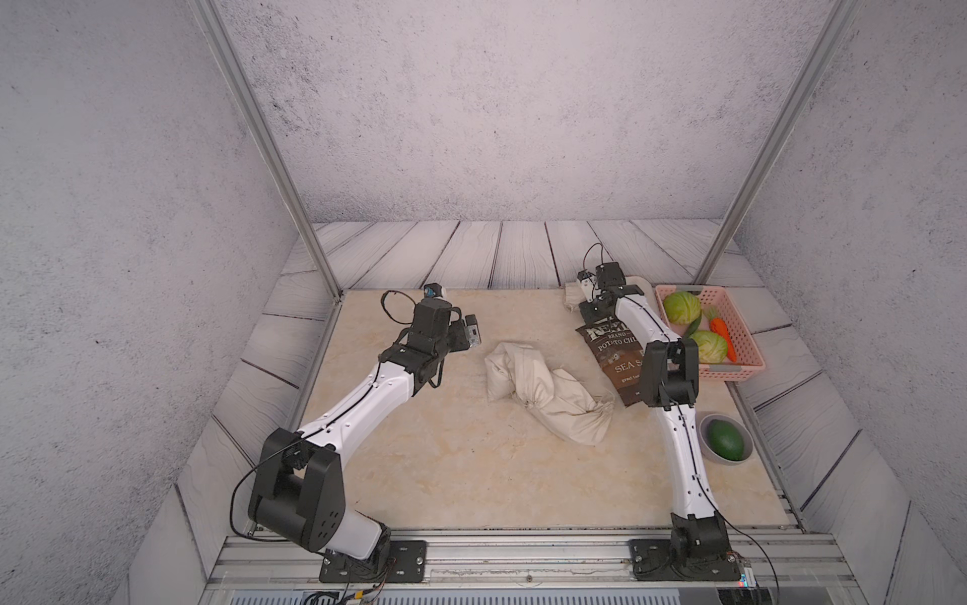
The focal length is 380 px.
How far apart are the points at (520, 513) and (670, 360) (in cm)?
44.7
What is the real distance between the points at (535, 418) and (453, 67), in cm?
80.0
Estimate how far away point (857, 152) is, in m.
0.711
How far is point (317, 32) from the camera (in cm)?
75.2
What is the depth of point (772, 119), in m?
0.875
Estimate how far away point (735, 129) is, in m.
0.896
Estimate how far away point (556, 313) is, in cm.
119.4
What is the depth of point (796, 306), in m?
0.864
